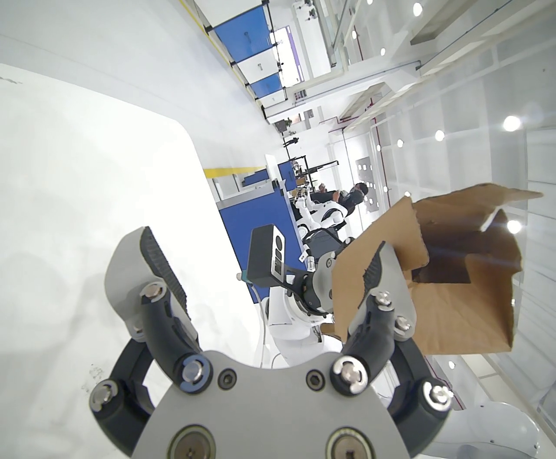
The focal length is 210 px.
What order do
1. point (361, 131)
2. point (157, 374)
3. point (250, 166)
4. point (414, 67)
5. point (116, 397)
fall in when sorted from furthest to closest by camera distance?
point (361, 131) > point (414, 67) > point (250, 166) > point (157, 374) > point (116, 397)

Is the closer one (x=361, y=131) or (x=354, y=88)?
(x=354, y=88)

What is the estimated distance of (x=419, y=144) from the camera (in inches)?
203.08

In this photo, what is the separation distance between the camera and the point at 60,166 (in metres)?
0.206

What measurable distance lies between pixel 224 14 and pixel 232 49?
776mm

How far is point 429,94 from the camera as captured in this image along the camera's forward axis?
177.99 inches

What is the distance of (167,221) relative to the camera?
353mm

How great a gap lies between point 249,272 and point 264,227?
5.5 cm

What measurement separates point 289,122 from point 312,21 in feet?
8.302

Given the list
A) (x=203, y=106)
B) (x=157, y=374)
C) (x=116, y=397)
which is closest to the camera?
(x=116, y=397)

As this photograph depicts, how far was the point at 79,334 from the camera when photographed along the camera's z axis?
0.186m

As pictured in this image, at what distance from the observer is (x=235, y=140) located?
10.887ft

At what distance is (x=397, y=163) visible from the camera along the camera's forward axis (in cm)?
611.9

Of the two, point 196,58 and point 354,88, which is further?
point 354,88

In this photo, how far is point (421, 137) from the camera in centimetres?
504.4

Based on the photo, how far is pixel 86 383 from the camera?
178 millimetres

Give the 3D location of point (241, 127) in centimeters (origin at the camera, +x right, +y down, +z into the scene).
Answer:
(-54.3, -200.8, 384.0)

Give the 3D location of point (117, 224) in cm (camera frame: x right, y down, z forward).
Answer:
(-19.6, -1.4, 25.8)

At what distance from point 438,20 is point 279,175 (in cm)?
453.9

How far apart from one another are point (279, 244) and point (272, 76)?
6.043 m

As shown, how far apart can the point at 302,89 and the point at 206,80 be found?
3450mm

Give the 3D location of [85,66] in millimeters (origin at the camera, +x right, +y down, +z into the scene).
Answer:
(-999, -908, 1013)

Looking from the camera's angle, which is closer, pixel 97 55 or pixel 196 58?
pixel 97 55
